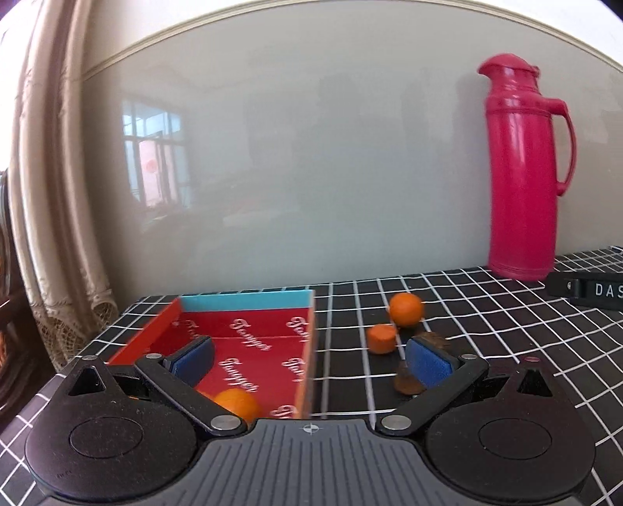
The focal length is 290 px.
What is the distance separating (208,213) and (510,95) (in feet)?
1.822

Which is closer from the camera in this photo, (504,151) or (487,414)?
(487,414)

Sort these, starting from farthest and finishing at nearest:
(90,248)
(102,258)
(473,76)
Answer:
(102,258), (90,248), (473,76)

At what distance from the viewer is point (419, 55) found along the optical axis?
389mm

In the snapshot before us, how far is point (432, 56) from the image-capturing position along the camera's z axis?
38.6 centimetres

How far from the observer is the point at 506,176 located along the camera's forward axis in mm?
368

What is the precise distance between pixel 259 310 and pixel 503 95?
478 mm

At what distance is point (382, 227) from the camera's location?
1.603 feet

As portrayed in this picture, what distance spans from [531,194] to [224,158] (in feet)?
1.686

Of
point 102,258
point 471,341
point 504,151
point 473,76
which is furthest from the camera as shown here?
point 102,258

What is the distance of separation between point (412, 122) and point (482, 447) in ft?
1.638

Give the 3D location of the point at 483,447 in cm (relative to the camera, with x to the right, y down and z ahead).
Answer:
(3.7, 3.8, 4.6)

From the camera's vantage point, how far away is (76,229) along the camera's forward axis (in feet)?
1.420

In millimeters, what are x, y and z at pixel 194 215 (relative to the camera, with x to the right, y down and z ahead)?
(-217, -98, 503)

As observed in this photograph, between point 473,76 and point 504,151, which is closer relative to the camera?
point 504,151

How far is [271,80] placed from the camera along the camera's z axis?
0.423 meters

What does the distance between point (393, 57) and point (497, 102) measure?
194mm

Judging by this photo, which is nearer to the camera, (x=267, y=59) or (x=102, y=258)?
(x=267, y=59)

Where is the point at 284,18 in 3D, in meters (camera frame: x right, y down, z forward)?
(-0.049, -0.452, 0.381)

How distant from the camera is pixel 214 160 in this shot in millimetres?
471

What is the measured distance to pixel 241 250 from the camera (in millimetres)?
516

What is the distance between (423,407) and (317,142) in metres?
0.460

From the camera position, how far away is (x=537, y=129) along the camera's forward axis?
30.8 centimetres
